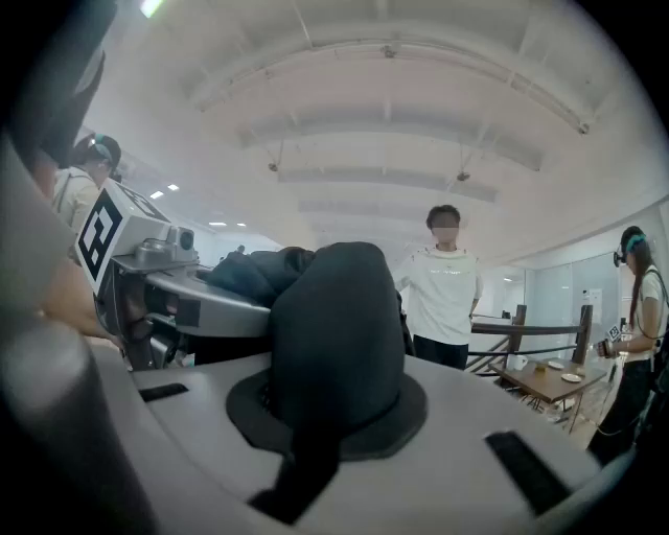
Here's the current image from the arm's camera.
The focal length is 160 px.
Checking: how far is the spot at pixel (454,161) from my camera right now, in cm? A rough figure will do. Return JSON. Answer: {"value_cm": 214}
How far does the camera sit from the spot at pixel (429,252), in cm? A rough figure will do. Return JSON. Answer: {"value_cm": 99}
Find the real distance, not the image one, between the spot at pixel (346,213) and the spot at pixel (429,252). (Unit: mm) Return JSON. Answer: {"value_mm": 4194}
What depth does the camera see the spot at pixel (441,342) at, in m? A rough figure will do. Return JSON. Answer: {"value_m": 0.75}
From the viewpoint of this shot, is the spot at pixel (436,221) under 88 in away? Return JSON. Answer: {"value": true}
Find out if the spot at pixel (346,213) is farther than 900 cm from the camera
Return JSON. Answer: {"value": false}
